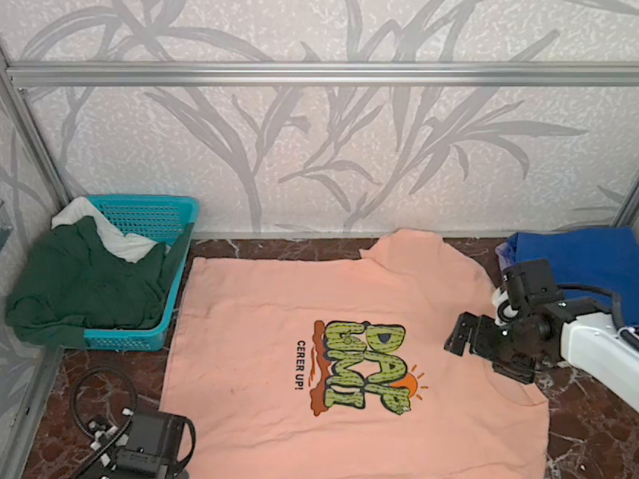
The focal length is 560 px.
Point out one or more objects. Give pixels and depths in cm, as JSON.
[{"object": "white t-shirt", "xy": [131, 247], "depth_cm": 121.0}, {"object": "dark green t-shirt", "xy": [65, 284], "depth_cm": 105.8}]
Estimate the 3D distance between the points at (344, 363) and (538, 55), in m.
0.65
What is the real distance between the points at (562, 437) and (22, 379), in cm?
97.8
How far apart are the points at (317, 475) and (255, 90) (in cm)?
68.2
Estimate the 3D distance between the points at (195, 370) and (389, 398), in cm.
35.4
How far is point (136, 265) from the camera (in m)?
1.16
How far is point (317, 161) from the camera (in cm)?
114.7
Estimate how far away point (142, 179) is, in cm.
116.8
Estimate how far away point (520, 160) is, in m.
1.15
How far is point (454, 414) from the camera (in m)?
0.97
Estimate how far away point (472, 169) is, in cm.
116.6
